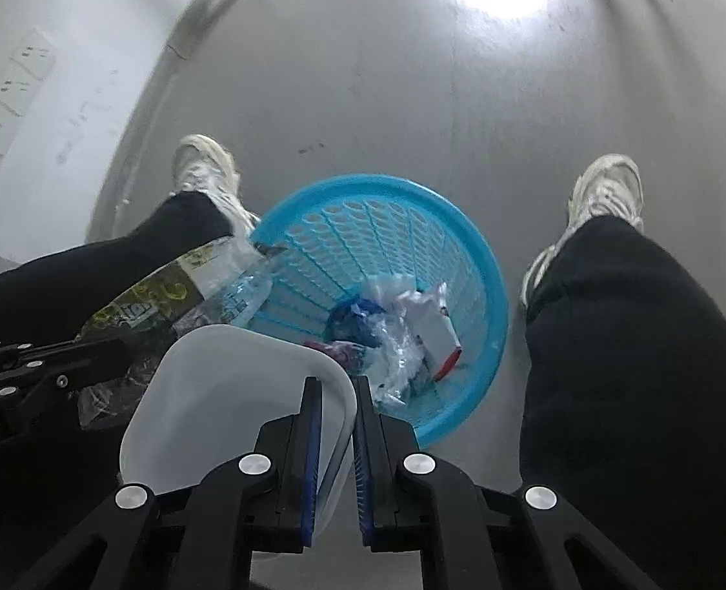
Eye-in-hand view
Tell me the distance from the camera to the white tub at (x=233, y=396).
about 11.6 centimetres
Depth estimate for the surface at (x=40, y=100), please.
about 49.9 centimetres
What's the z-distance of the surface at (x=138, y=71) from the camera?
about 73.8 centimetres
